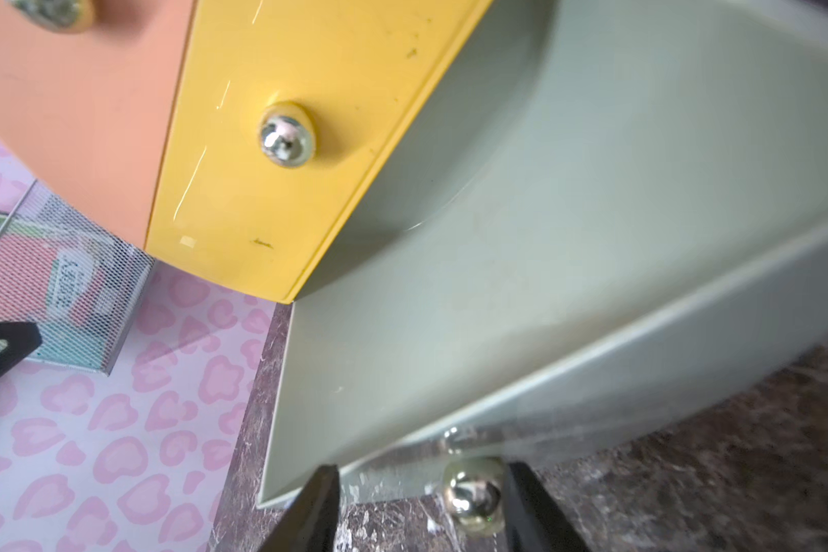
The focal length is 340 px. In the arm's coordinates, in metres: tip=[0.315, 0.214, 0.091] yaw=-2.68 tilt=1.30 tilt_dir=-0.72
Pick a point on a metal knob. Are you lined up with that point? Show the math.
Metal knob: pixel (475, 495)
Where the gripper would land if lowered vertically: (465, 492)
Offset right in the image: about 0.002 m
Offset up in the image: about -0.001 m
Image right, in the arm's axes = (cos(yaw), sin(yaw)) = (cos(-2.68), sin(-2.68)) = (-0.895, -0.445)
Image up, in the arm's axes = (-sin(yaw), cos(yaw)) = (0.445, -0.895)
Move = offset right * image right + offset up * image up = 0.002 * (-0.895, -0.445) + (-0.001) * (0.445, -0.895) = (-0.002, 0.000) m
New position = tip + move = (0.315, 0.214) + (-0.002, 0.000) = (0.313, 0.214) m
Distance to move = sqrt((-0.002)^2 + 0.000^2) = 0.002 m
Lined up (within 0.02 m)? 0.002 < 0.02, so yes
